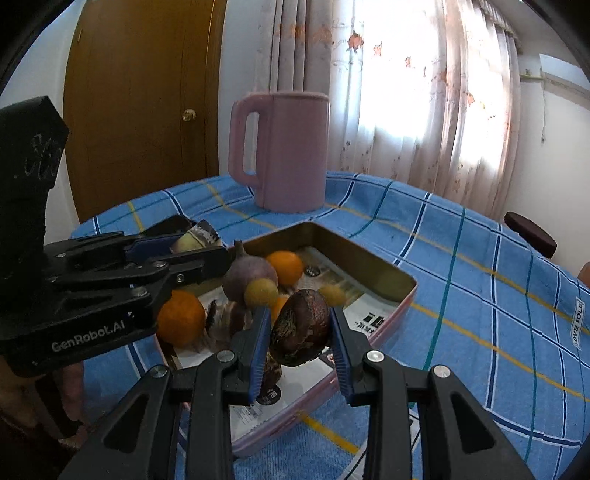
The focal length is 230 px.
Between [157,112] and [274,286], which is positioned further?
[157,112]

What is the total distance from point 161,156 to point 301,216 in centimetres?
82.7

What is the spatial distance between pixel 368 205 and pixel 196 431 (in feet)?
1.37

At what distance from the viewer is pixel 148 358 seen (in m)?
0.14

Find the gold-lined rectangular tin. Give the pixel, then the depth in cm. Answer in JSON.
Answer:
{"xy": [369, 258], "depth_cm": 21.7}

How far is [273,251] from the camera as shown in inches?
9.83

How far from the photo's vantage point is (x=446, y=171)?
1.18 m

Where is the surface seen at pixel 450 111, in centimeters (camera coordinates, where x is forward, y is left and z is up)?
(94.8, -94.8, 88.1)

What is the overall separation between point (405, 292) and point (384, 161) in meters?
1.11

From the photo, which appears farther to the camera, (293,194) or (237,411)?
(293,194)

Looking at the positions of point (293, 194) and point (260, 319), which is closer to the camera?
point (260, 319)

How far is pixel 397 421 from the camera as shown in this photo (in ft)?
0.15

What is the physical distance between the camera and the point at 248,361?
75 mm

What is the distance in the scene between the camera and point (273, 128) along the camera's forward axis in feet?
1.07

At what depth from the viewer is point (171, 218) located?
1.107 ft

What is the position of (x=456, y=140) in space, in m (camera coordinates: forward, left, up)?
(1.078, -1.050, 0.751)

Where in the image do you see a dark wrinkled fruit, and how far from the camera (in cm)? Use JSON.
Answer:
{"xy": [299, 326], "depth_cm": 10.3}

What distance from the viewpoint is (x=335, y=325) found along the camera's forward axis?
3.85 inches

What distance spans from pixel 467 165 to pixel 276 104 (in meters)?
1.66
